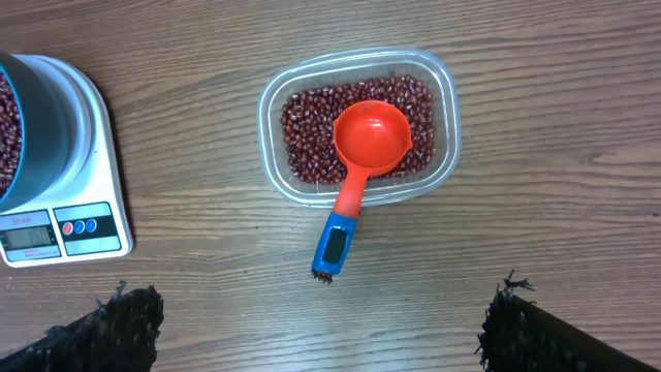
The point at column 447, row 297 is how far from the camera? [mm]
340 millimeters
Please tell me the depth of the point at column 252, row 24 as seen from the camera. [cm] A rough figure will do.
34 centimeters
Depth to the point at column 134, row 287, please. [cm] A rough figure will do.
38 centimeters
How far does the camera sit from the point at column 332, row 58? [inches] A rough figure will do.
10 inches
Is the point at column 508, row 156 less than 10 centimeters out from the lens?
Nope
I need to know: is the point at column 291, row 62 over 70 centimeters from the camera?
Nope
